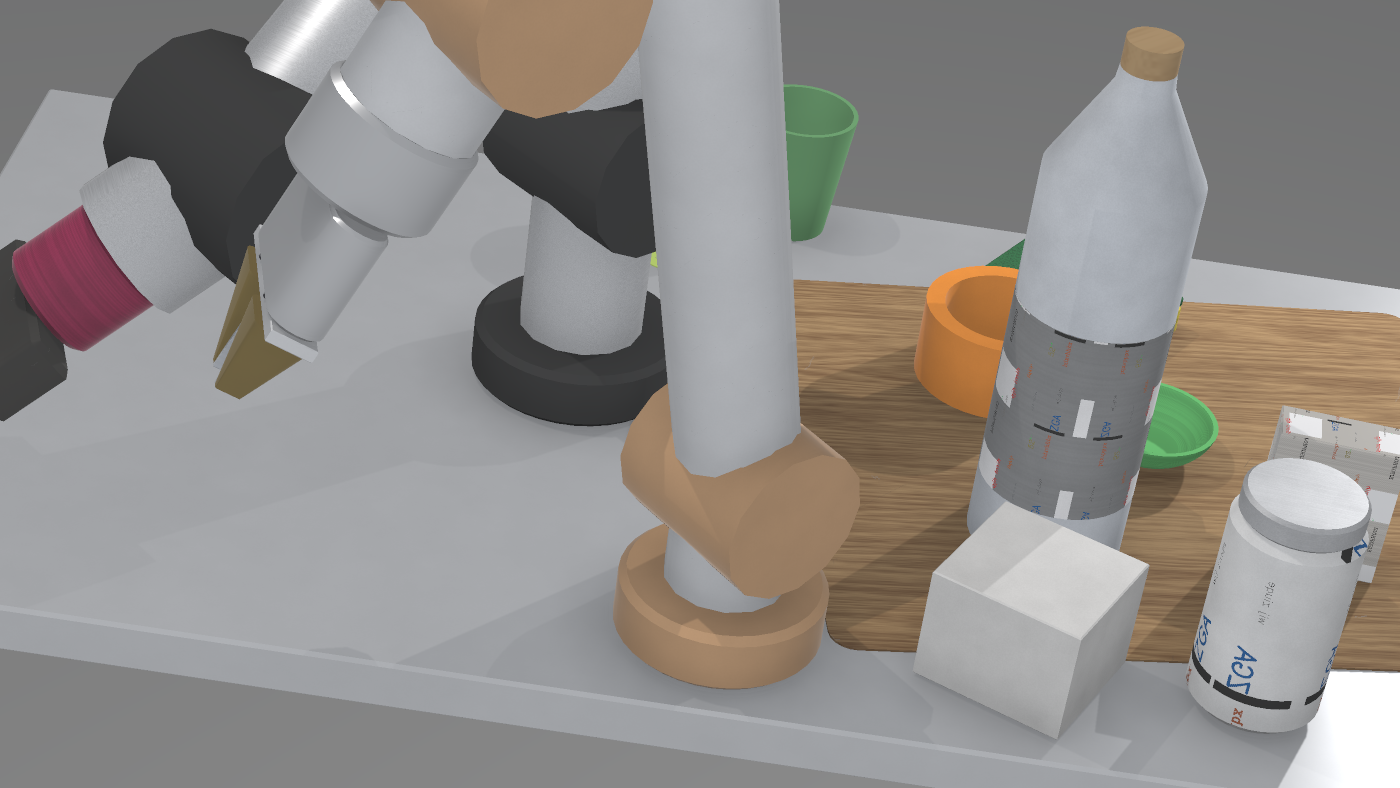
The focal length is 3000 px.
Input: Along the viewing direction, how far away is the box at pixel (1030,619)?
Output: 1.52 meters
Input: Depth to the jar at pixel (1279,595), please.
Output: 1.52 meters
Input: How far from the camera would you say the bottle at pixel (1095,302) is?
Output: 1.57 meters
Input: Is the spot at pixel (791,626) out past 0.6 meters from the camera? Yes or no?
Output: yes
